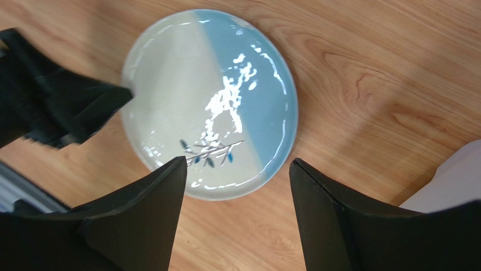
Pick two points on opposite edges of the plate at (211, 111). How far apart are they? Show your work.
Physical span ≈ 20.7 cm
Edge pixels: (131, 49), (287, 156)
Span in the image = √((287 - 131)² + (156 - 49)²) = 189 px
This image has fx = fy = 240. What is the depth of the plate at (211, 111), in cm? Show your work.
Distance from the camera = focal length × physical span / span in the image = 240 × 20.7 / 189 = 26.3 cm
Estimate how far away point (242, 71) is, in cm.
24.5
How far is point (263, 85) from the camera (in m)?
0.243
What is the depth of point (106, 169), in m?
0.347
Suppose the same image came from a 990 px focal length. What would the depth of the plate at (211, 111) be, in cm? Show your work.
Distance from the camera = focal length × physical span / span in the image = 990 × 20.7 / 189 = 108.4 cm
